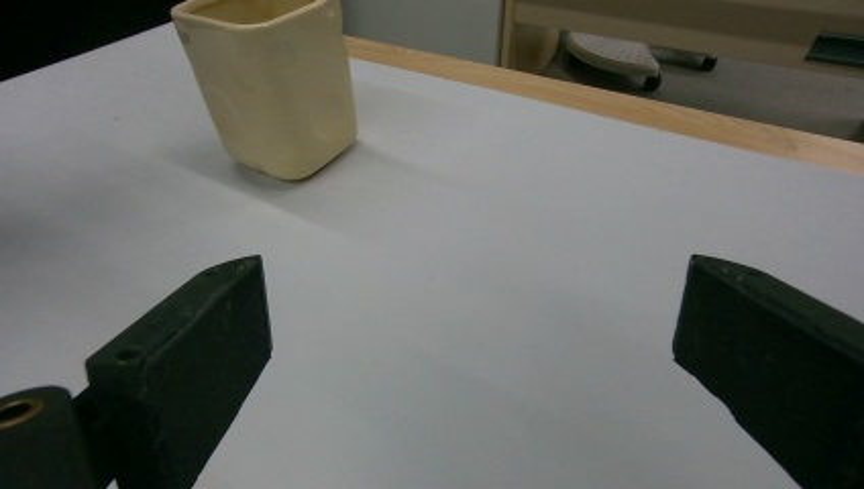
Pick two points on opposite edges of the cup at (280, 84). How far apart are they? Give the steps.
Real size ≈ 9.6 cm
Opposite edges: (202, 96), (349, 75)
Apparent size = √((349 − 202)² + (96 − 75)²) = 148 px
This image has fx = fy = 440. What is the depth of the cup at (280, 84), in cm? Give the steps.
Distance from the camera = focal length × real size / apparent size = 440 × 9.6 / 148 = 28.5 cm
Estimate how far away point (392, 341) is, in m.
0.219
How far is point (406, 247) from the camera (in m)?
0.266
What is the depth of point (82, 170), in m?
0.337
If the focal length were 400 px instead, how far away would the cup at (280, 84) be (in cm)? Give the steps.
Distance from the camera = focal length × real size / apparent size = 400 × 9.6 / 148 = 25.9 cm
